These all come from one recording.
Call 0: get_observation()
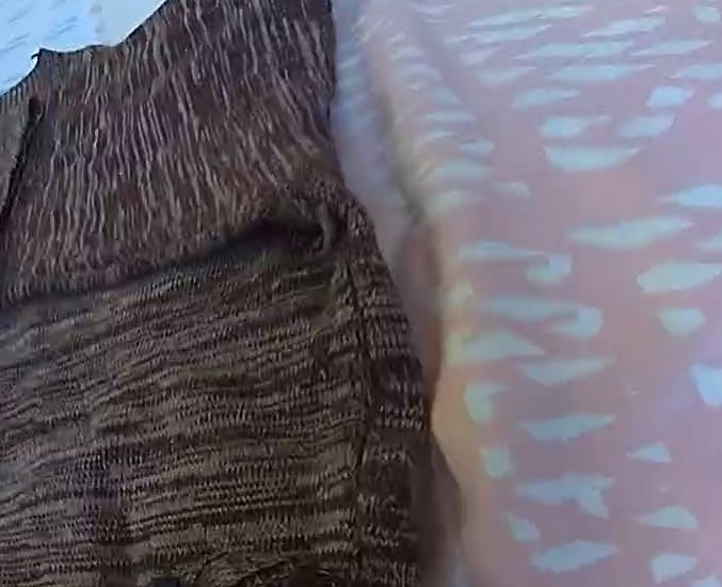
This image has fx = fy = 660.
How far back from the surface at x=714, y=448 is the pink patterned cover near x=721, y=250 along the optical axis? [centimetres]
2.3 cm
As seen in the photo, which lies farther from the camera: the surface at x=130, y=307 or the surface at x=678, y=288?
the surface at x=130, y=307
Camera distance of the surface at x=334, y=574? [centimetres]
11.6 cm
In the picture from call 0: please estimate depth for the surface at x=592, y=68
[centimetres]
18.9 cm
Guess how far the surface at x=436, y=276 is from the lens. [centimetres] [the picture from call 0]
15.7 cm
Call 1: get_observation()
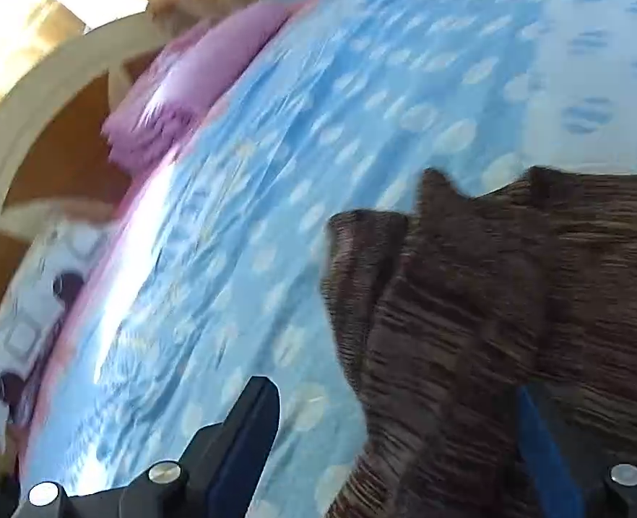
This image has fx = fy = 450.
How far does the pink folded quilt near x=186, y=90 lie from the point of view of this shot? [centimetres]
102.9 cm
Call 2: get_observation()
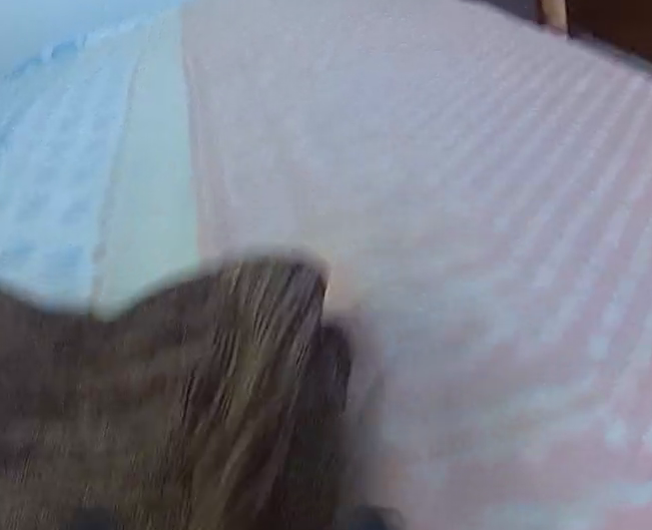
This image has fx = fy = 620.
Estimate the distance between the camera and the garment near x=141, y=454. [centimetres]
19.1 cm
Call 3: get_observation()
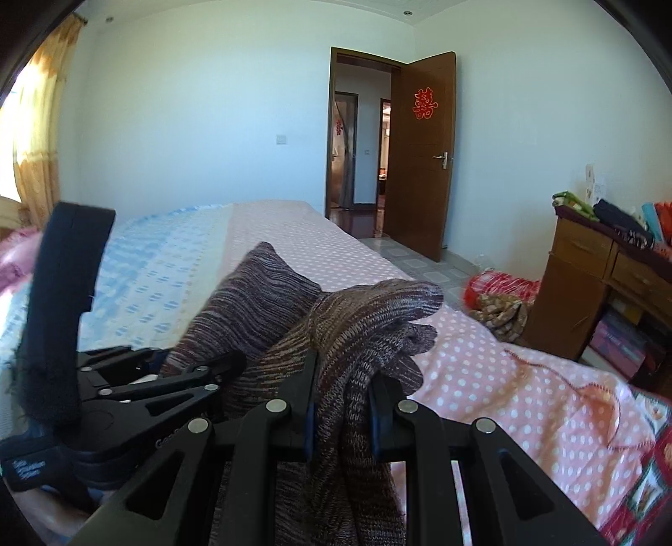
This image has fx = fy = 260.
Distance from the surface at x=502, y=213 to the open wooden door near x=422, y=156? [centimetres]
96.5 cm
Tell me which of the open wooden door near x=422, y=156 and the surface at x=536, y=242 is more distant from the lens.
the open wooden door near x=422, y=156
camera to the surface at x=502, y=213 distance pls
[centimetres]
155.6 cm
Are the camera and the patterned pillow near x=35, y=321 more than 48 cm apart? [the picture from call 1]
yes
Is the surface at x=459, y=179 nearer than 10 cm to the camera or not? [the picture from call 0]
no
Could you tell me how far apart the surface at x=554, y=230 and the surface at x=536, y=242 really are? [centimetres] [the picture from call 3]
17.4 cm
